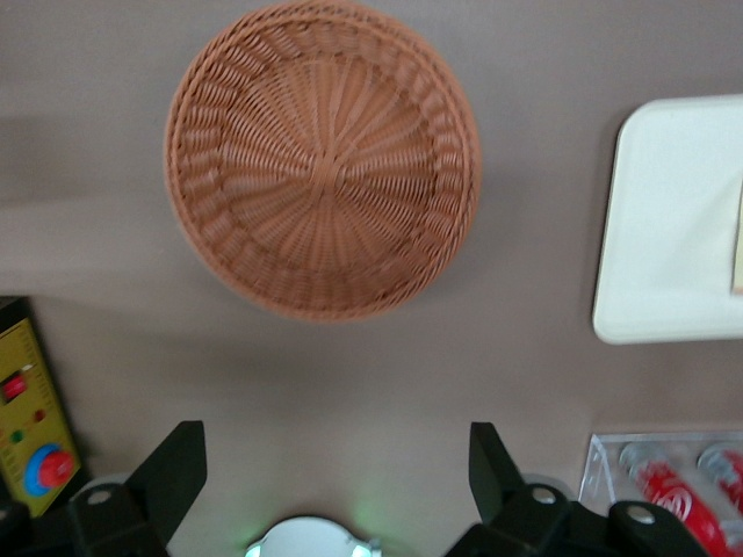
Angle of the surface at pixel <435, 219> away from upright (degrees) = 36
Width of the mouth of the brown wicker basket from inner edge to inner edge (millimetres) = 273
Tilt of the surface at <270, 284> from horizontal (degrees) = 57
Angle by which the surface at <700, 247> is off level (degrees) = 1
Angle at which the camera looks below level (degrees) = 68
